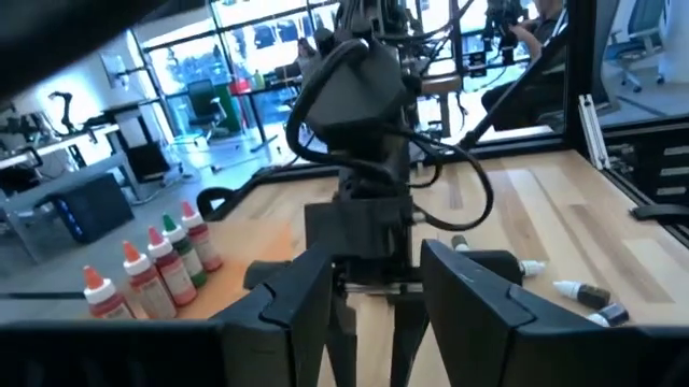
> If the arm is centered on the small vial at column 592, row 296 and needs to be centered on the red-labelled vial at column 109, row 306, does it move right or left in the camera view?
left
> If a grasp were aimed at the exact centre of this view, on which side of the red-labelled vial at column 109, row 306 would the gripper close, left or right?
right
> Nudging the small vial at column 592, row 296 so it sits further from the image's vertical centre line means moving it which way, left or right?
right
